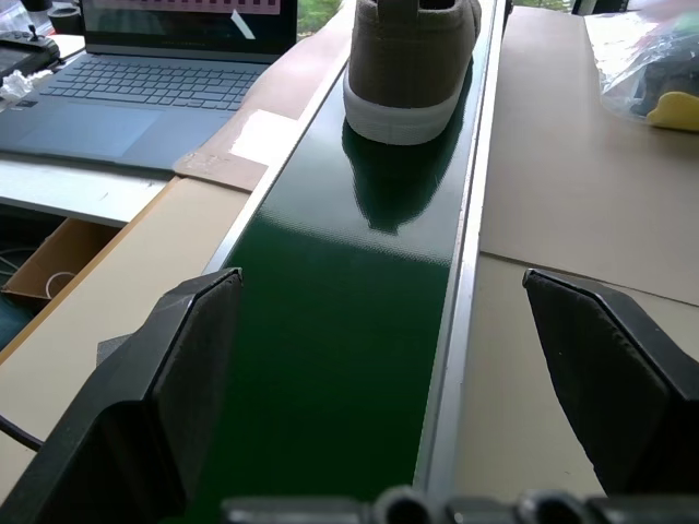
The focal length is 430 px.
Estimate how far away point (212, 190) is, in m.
0.29
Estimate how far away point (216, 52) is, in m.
0.58
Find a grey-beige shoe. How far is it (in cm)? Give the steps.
Location: (413, 56)
Edges: (349, 59), (464, 77)
Size in pixels = sqrt((464 - 349)**2 + (77 - 59)**2) = 116 px
Real size ~ 5.7 cm
Distance = focal length * real size / size in pixels = 430 * 5.7 / 116 = 21.1 cm
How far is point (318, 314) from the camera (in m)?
0.16
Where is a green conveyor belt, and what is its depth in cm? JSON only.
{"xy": [338, 326], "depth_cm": 15.2}
